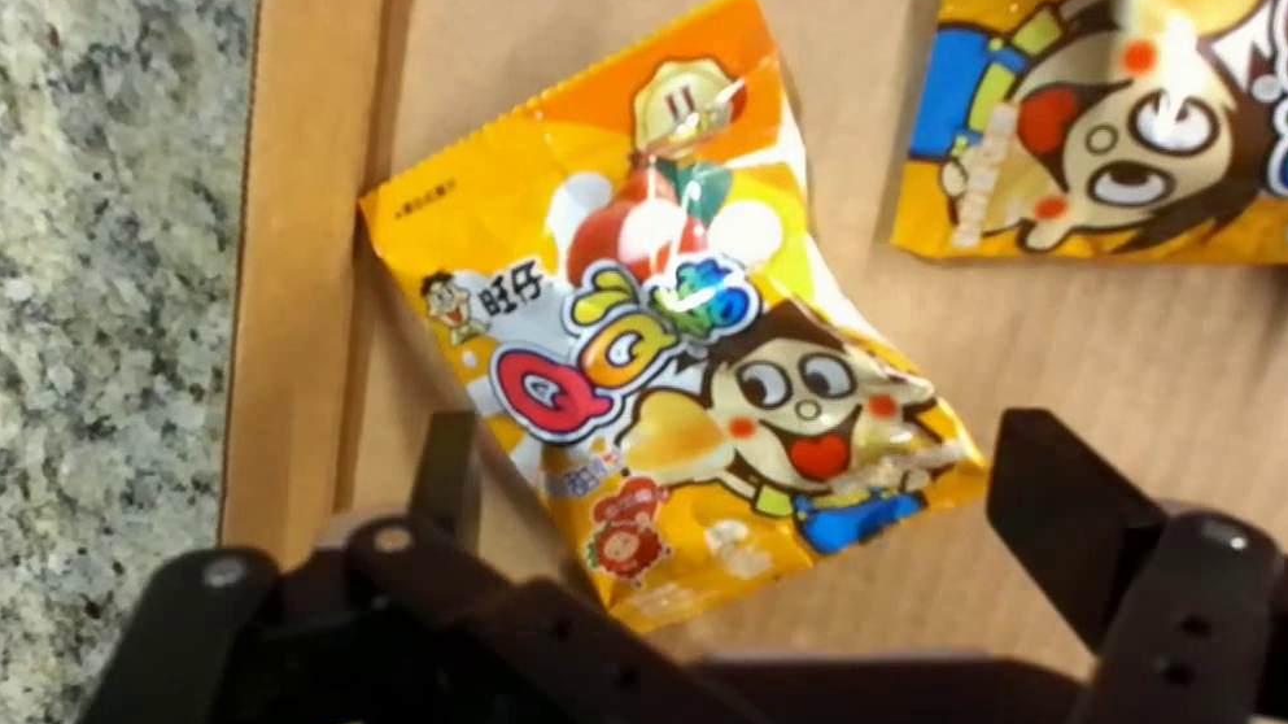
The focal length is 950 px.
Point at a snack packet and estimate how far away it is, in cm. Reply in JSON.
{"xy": [663, 326], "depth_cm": 19.1}
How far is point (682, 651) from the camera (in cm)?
22.0
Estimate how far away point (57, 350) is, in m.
0.226
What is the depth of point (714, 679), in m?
0.093
